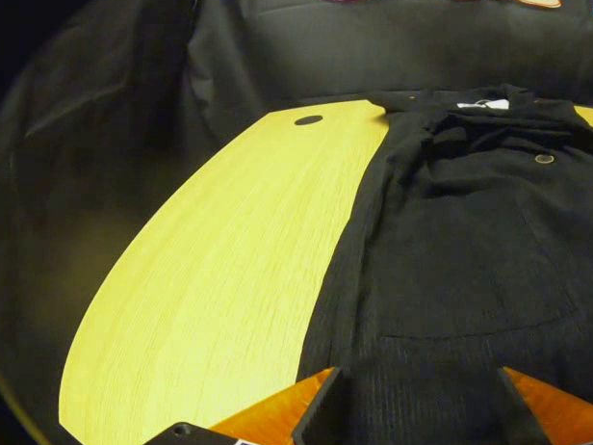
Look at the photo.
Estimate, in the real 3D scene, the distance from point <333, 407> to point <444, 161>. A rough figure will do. 10 inches.
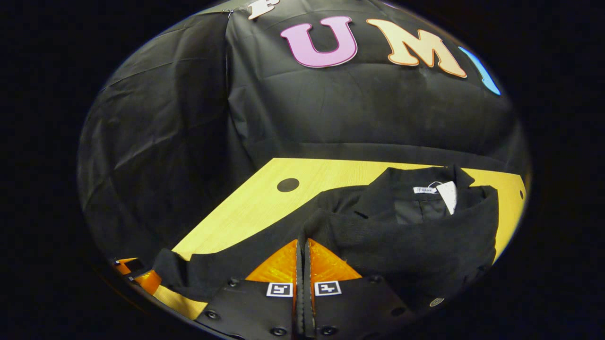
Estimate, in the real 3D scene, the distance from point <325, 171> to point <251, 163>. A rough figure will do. 22 inches.
